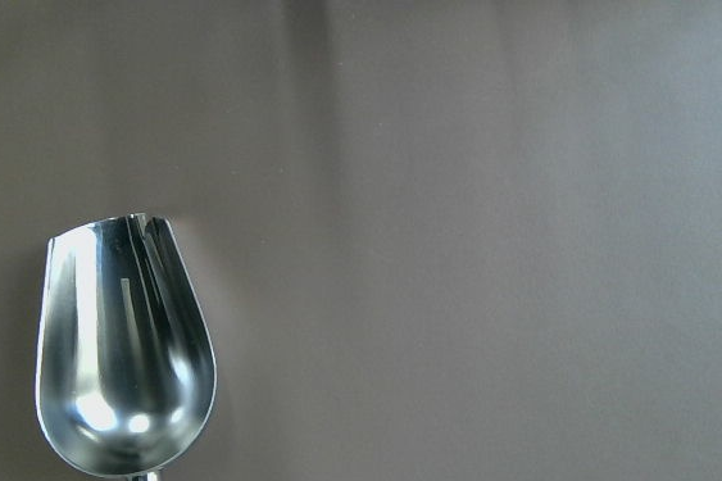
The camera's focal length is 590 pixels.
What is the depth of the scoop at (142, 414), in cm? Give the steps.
Real span ≈ 8.8 cm
Endpoints: (37, 414), (209, 414)
Apparent span = 209 - 37 = 172 px
Distance = focal length · real span / apparent span = 590 · 8.8 / 172 = 30.2 cm
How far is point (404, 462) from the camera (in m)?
0.340
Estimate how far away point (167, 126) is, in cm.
34.8
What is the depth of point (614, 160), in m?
0.336
